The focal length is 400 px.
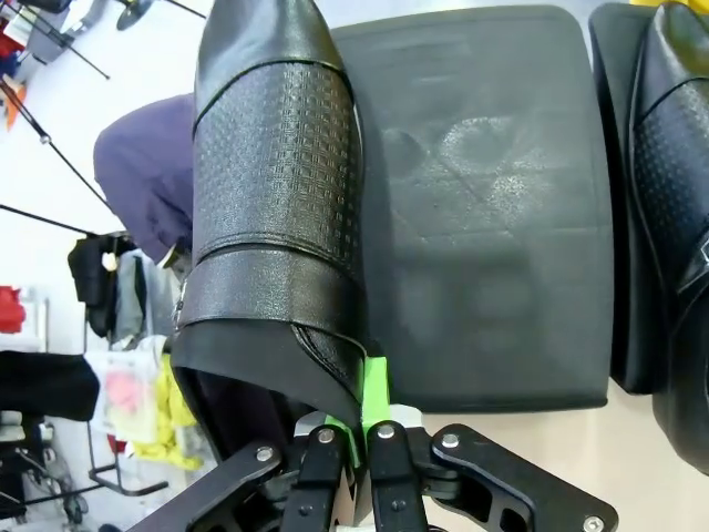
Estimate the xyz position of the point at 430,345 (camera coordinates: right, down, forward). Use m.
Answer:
(0.044, 0.044, 0.239)

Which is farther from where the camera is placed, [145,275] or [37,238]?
[37,238]

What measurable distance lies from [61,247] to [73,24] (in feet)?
5.54

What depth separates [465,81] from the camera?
0.694ft

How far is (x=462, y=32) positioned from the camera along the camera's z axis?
0.679 feet

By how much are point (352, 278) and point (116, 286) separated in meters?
1.54

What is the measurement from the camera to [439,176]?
22.4cm

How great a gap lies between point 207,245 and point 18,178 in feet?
10.53

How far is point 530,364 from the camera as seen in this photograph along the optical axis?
22.2 centimetres

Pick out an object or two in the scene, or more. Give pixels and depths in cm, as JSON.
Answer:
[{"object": "black textured shoe", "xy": [278, 188], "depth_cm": 13.3}]

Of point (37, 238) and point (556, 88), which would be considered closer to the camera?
point (556, 88)

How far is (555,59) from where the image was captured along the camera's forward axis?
194 mm

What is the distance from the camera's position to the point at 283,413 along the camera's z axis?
149 mm

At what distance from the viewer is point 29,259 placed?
1.92 m

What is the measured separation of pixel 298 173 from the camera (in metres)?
0.14

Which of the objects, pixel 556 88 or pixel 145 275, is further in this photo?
pixel 145 275

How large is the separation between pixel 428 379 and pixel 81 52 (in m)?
3.15

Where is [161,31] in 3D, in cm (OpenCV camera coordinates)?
(-107.3, -131.2, 173.4)
